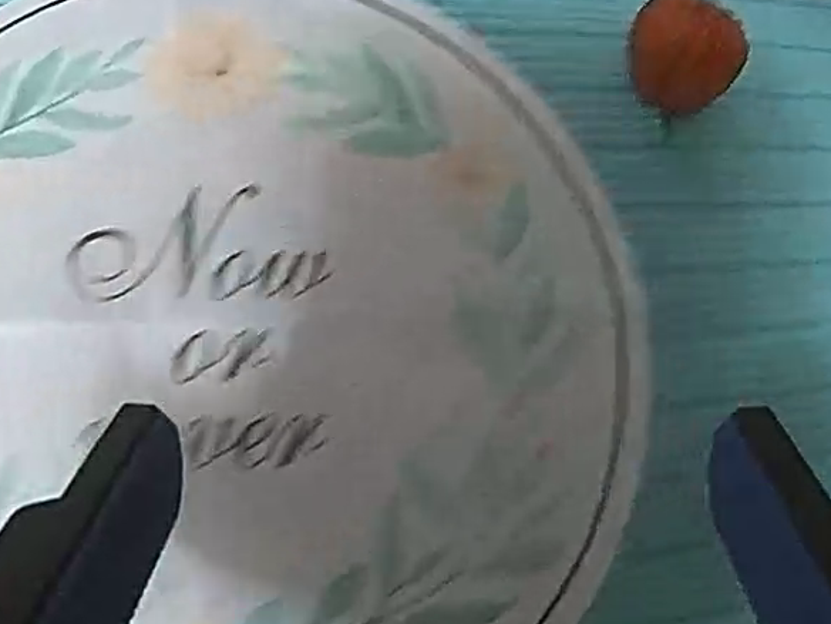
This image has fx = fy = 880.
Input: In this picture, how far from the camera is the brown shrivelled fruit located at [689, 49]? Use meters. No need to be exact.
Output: Somewhere near 0.21 meters.
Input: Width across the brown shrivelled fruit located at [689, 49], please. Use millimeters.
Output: Around 29 millimeters, I'd say.
